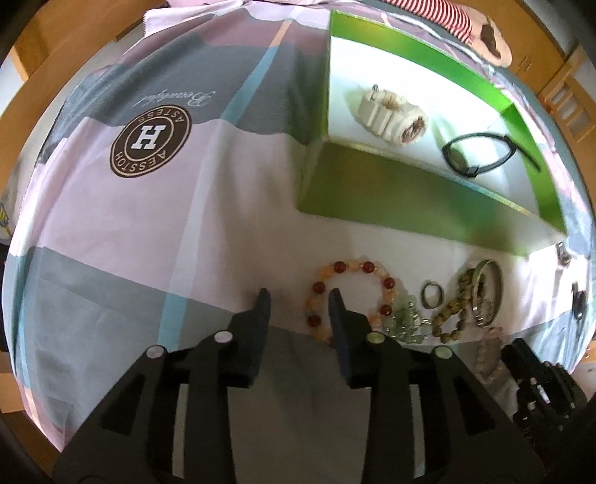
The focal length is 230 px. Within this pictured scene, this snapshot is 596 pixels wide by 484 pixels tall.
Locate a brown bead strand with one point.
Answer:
(454,312)

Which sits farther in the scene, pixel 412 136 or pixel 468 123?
pixel 468 123

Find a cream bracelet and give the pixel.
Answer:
[391, 115]

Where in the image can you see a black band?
(480, 152)

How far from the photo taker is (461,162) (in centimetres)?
18.4

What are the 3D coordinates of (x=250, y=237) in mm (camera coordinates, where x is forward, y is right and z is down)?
(140, -29, 0)

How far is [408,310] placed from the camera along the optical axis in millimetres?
139

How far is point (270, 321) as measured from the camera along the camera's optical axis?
4.99 inches

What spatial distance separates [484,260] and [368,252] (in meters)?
0.116

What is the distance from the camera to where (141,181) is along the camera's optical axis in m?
0.141

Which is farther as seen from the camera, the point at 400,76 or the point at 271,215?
the point at 400,76

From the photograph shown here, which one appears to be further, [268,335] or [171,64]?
[171,64]

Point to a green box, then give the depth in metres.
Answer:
[409,197], 0.109 metres

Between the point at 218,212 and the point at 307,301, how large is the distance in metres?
0.079

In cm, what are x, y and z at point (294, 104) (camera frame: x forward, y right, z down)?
(17.9, -0.3, -11.8)

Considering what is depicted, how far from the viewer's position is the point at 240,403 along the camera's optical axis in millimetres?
108

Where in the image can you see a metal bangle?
[488, 293]

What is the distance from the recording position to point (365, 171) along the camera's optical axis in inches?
3.78

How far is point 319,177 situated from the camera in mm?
106

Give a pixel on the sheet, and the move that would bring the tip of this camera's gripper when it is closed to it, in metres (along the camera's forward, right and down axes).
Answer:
(148,242), offset (-0.001, -0.099, -0.031)

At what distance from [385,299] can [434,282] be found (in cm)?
4.5

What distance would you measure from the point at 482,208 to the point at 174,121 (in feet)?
0.783

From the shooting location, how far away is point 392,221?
0.143 m
